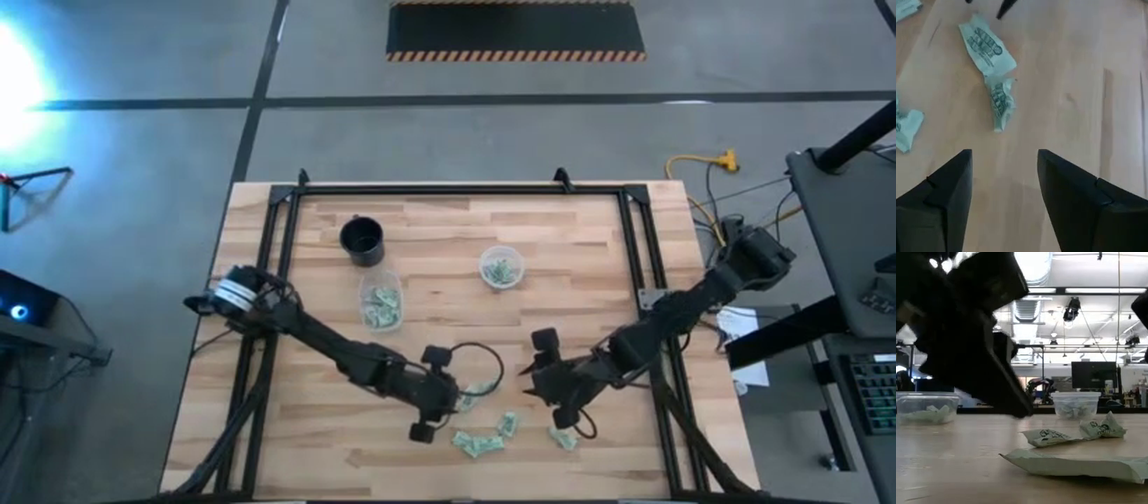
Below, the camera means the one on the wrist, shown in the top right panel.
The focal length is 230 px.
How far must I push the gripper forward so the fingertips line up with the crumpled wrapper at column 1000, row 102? approx. 8.1 cm
